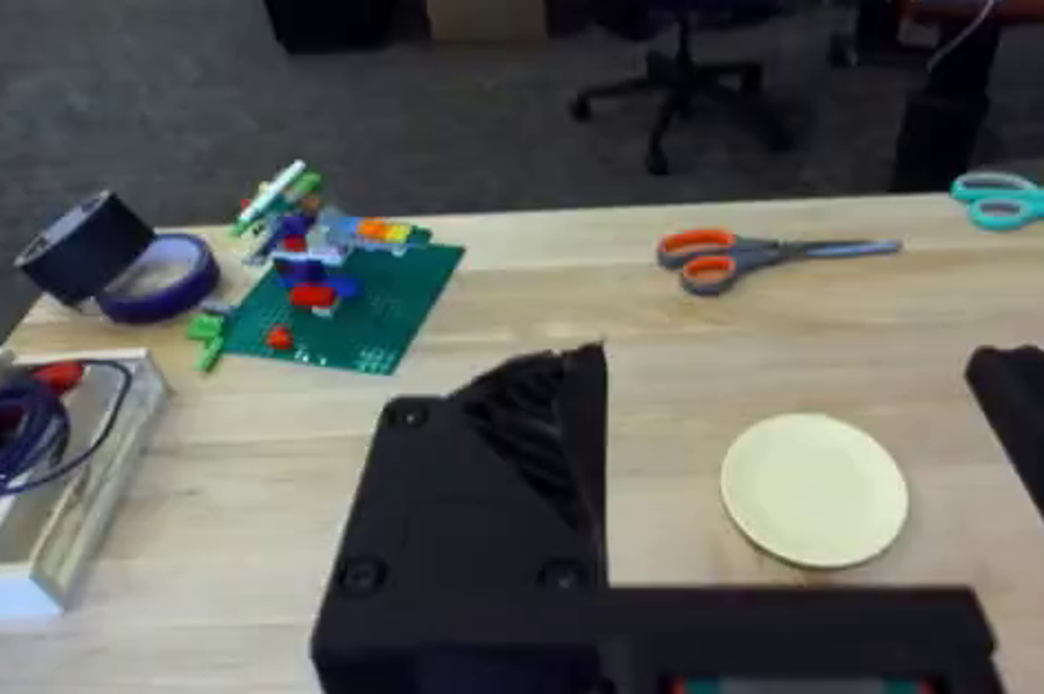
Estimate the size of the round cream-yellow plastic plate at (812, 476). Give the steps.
Real span ≈ 11.3 cm
Edge pixels: (731, 449), (897, 532)
Apparent span = √((897 - 731)² + (532 - 449)²) = 186 px
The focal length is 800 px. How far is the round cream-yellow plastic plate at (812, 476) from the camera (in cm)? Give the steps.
Distance = focal length · real span / apparent span = 800 · 11.3 / 186 = 48.6 cm
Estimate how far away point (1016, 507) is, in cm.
50.0
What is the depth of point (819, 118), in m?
2.643
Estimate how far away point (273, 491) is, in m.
0.535
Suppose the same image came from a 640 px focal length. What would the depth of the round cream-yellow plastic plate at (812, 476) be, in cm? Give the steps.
Distance = focal length · real span / apparent span = 640 · 11.3 / 186 = 38.9 cm
